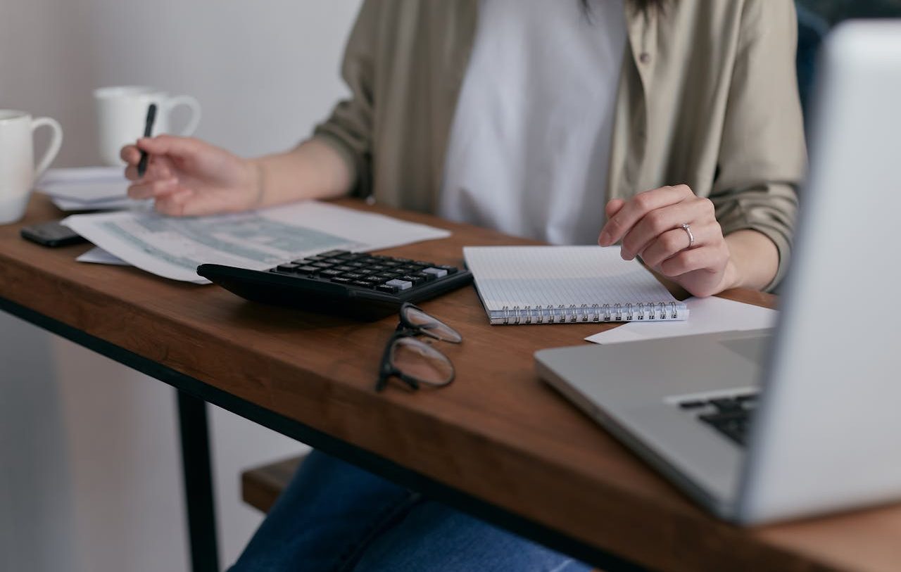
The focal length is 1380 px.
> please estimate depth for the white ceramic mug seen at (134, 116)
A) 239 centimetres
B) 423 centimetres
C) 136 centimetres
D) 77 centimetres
C)
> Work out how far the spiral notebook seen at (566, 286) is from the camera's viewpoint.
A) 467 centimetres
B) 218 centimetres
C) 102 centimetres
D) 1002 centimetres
C)
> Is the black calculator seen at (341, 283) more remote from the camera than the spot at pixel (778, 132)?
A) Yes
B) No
B)
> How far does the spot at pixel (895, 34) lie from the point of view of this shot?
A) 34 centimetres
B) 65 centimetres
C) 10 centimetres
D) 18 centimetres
B)
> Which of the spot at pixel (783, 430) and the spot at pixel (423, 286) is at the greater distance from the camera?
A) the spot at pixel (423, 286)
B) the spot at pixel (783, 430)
A)
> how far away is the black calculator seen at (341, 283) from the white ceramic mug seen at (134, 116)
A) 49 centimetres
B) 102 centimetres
A)
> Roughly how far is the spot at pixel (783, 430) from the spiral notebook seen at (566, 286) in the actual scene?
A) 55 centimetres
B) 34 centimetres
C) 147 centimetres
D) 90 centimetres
B)
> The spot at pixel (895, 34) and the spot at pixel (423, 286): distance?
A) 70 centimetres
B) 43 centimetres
B)
